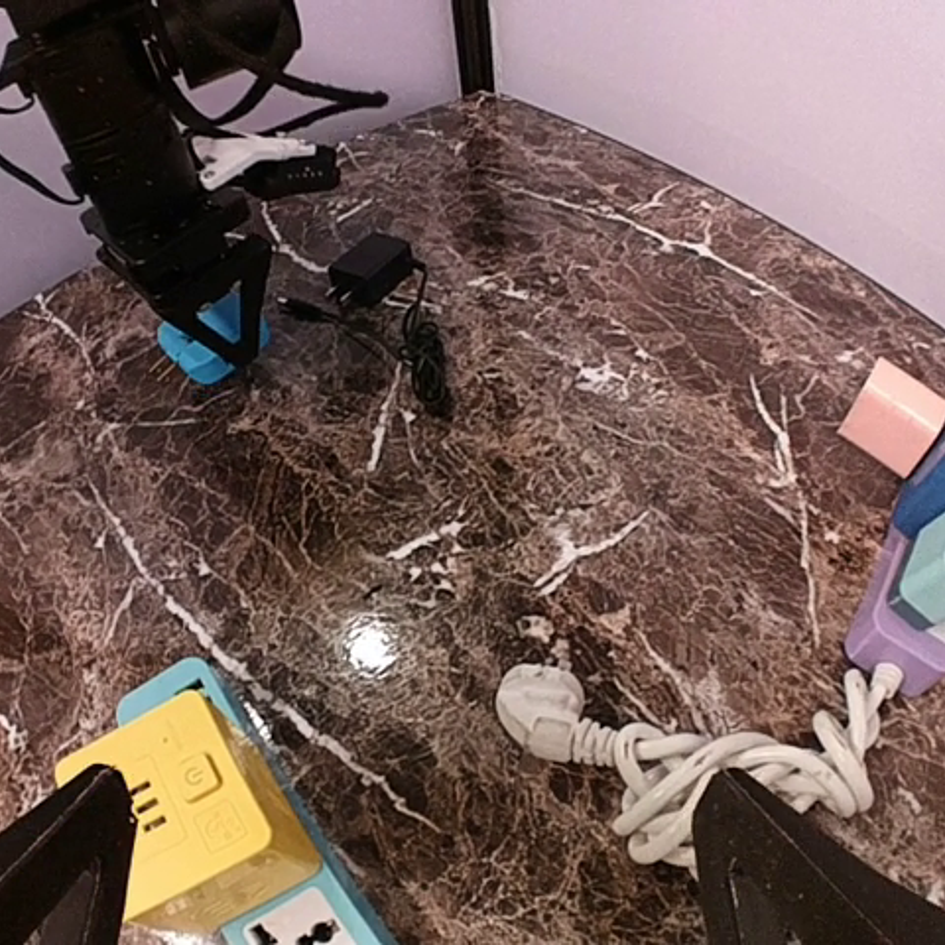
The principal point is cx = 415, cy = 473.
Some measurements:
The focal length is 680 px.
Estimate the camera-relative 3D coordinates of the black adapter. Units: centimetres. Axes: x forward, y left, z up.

(43.1, 2.3, 14.0)

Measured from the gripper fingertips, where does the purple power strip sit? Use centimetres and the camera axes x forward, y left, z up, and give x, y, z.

(13.6, -20.6, -2.2)

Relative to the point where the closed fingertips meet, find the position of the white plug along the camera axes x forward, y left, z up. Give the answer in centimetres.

(14.6, -4.8, -3.4)

